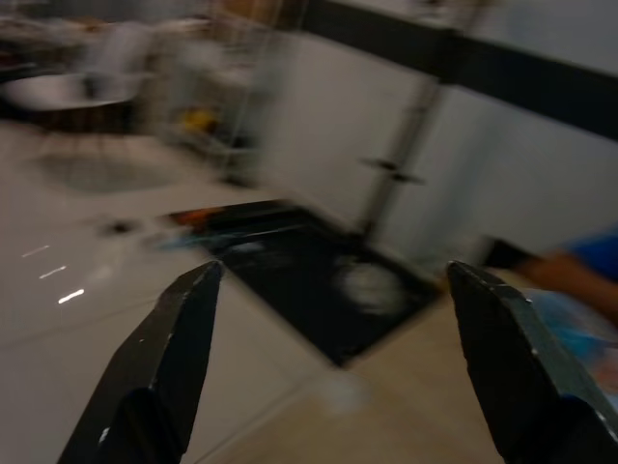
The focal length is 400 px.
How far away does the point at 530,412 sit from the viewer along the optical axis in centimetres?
6.8

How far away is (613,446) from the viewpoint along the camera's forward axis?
5.9 cm

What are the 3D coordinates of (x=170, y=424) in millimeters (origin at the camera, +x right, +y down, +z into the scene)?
(-25, 36, 69)

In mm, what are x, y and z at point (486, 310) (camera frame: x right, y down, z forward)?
(39, 19, 86)

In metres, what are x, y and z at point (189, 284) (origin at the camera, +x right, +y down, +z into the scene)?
(-0.028, 0.013, 0.089)

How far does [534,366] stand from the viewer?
7.0 cm

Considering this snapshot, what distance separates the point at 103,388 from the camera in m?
0.065

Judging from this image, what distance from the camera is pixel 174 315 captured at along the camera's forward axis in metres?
0.078

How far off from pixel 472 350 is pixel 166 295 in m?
0.071

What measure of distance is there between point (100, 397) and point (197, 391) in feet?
0.078

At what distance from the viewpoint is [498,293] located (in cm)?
8.4

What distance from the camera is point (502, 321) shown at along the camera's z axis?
80 mm

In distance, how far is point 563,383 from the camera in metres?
0.065

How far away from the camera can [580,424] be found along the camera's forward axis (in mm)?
62
